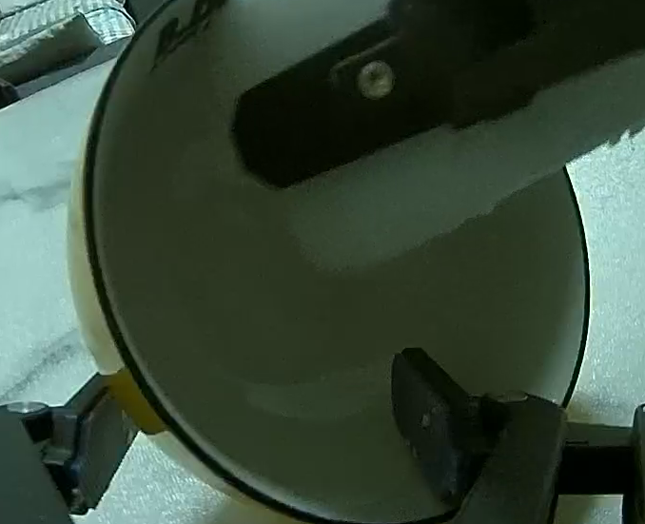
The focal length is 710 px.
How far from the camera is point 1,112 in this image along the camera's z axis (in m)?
0.462

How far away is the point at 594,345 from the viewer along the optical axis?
183 millimetres

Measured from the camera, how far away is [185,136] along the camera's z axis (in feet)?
0.406

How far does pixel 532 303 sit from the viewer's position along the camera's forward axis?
156 millimetres

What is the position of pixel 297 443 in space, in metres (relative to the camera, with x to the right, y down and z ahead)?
(-0.004, 0.033, 0.125)

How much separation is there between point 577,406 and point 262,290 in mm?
89

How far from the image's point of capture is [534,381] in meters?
0.151

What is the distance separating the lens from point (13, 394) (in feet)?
0.726

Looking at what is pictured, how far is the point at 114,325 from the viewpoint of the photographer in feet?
0.354

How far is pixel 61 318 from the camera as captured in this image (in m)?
0.251

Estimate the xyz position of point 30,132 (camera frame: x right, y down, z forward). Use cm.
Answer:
(-18.3, -8.0, 41.4)

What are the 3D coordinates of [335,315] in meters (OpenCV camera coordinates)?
(0.003, 0.011, 0.143)

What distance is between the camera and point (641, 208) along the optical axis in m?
0.221
